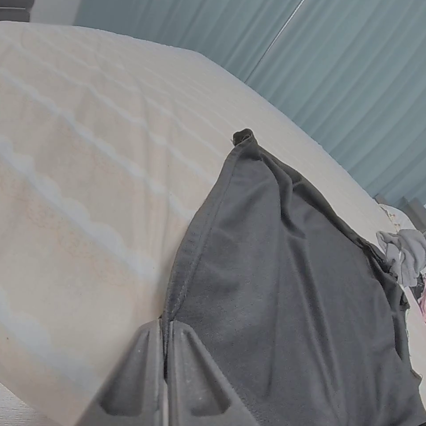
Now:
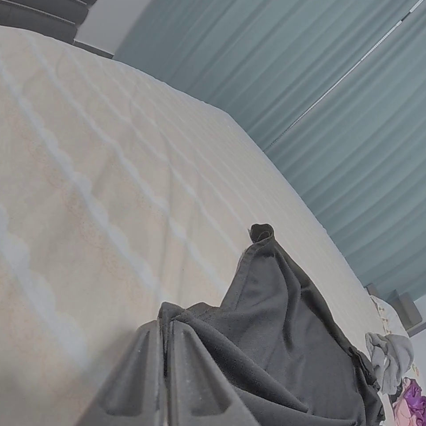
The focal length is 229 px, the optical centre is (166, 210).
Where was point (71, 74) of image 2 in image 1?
[36, 43]
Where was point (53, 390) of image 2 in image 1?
[68, 253]
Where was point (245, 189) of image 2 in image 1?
[223, 110]
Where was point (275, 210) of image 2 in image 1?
[258, 125]
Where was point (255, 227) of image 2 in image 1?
[236, 135]
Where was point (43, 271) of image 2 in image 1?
[47, 173]
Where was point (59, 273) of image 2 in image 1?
[61, 172]
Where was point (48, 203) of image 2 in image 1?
[41, 130]
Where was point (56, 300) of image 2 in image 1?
[61, 190]
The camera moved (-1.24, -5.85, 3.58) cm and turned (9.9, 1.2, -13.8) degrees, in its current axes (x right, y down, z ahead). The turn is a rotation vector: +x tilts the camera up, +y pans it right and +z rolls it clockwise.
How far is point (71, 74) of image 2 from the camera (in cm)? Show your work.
In image 1: (36, 43)
Lens distortion: too large to triangulate
Depth by eye ~ 30.0 cm
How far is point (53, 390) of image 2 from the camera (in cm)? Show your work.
In image 1: (68, 253)
Lens distortion: too large to triangulate
Depth by eye ~ 9.0 cm
